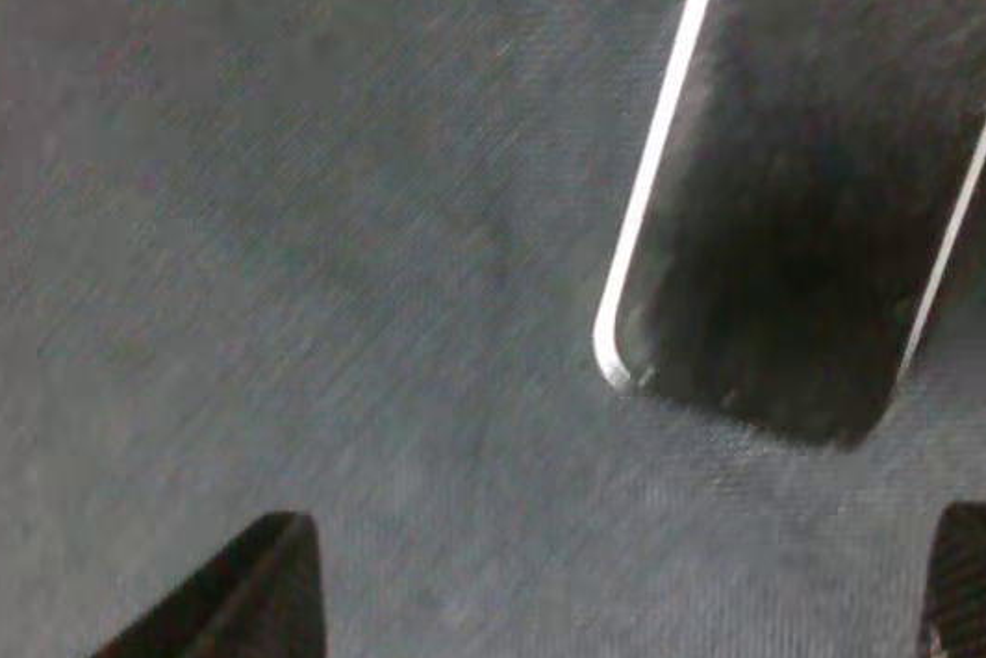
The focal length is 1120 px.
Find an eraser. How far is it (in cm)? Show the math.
Location: (849, 123)
Edges: (668, 65), (983, 167)
Size in the image = sqrt((983 - 668)^2 + (167 - 65)^2) = 331 px
Actual size ≈ 6.1 cm
Distance = focal length * actual size / size in the image = 1120 * 6.1 / 331 = 20.6 cm
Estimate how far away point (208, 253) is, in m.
0.25
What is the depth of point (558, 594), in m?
0.26
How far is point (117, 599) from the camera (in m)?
0.28
